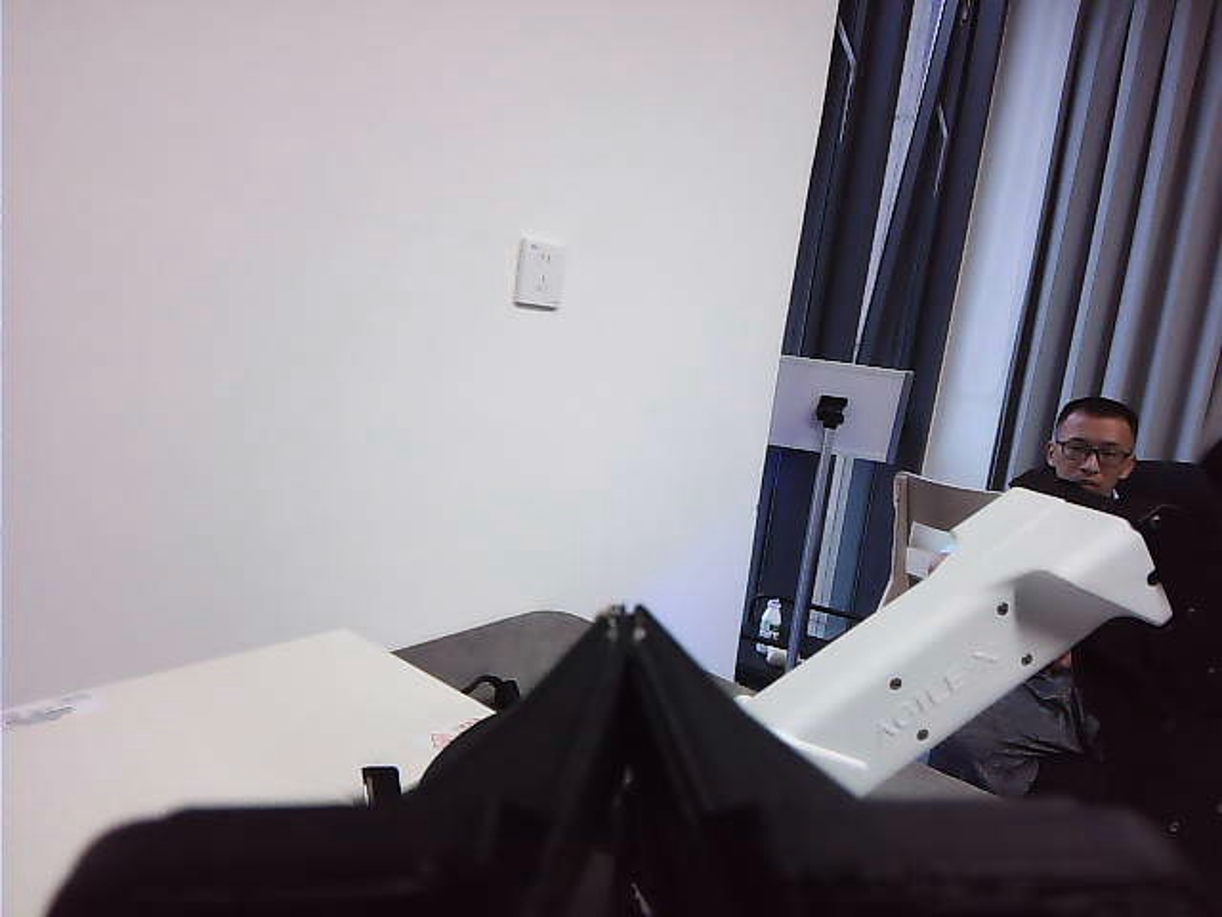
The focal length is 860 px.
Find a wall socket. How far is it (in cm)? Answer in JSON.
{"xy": [539, 274], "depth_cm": 122.1}
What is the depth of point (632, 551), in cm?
157.2
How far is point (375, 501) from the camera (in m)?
1.069
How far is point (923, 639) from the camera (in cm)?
32.2
